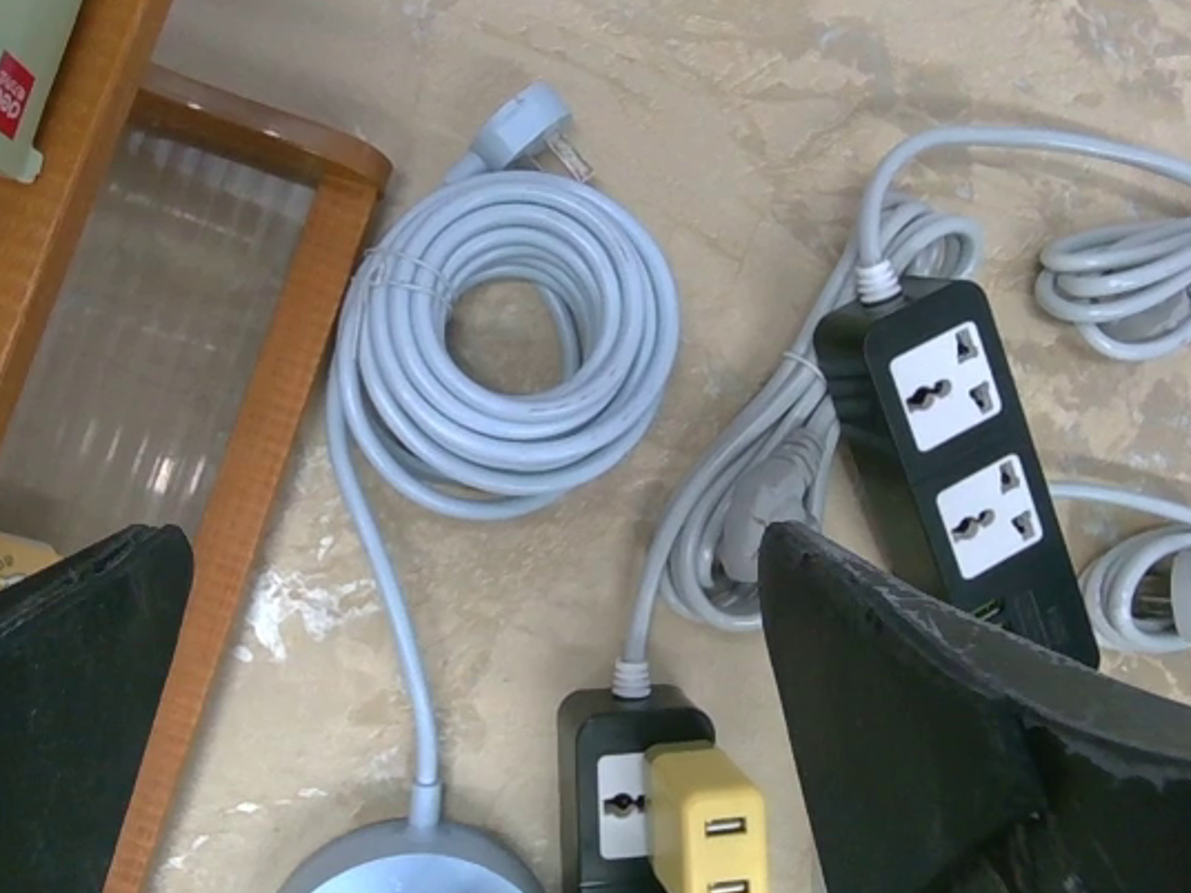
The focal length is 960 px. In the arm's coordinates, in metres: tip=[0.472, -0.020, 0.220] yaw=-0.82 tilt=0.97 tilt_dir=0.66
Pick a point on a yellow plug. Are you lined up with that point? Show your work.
Yellow plug: at (703, 796)
Spot straight below the gripper: (419, 526)
Offset right in the picture ≈ 0.080 m
Offset up in the picture ≈ -0.076 m
Picture right, in the arm's axes = (cos(yaw), sin(yaw)) = (cos(-0.82), sin(-0.82)) = (0.682, -0.731)
Picture up, in the arm's axes = (-sin(yaw), cos(yaw)) = (0.731, 0.682)
Move = offset right * picture right + offset up * picture up = 0.080 * (0.682, -0.731) + (-0.076) * (0.731, 0.682) = (-0.001, -0.110) m
Goal = tip + move = (0.472, -0.020) + (-0.001, -0.110) = (0.471, -0.130) m
Distance to move = sqrt((-0.001)^2 + (-0.110)^2) = 0.110 m
Lined up (within 0.02 m)? 0.110 >= 0.02, so no
